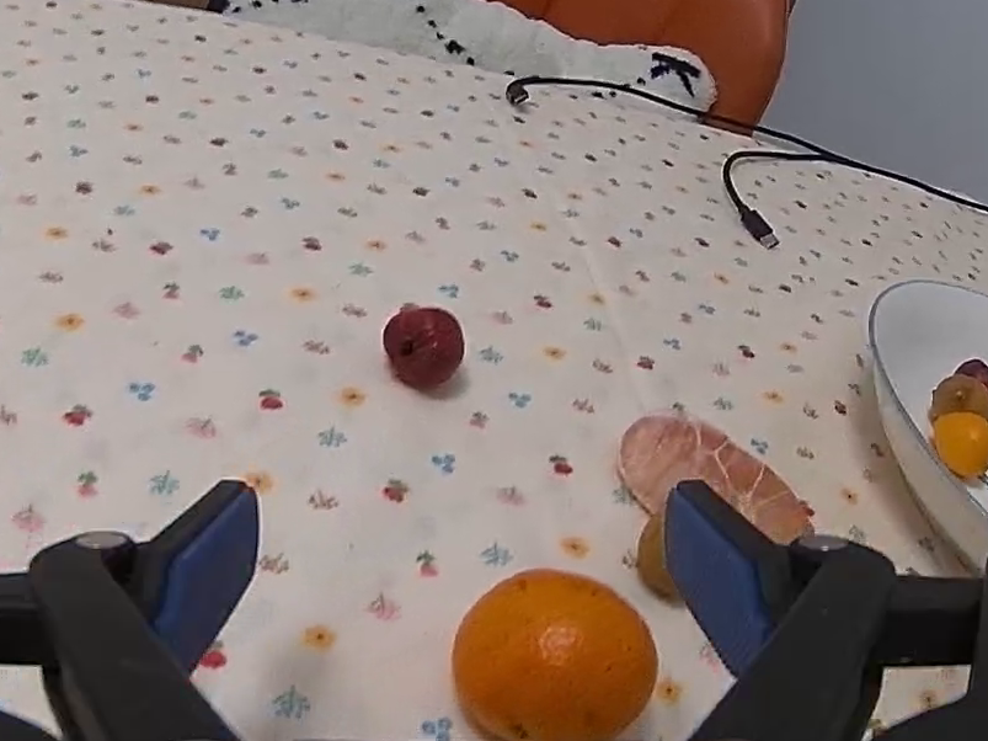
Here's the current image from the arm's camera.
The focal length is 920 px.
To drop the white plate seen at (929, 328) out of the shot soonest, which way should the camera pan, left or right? left
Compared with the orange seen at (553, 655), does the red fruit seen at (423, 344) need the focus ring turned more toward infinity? yes
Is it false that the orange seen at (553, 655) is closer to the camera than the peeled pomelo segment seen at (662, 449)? no
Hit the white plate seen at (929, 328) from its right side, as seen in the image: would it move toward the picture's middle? yes
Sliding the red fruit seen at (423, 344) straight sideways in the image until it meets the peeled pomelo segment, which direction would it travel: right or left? right
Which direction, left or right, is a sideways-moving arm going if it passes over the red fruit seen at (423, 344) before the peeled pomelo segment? right
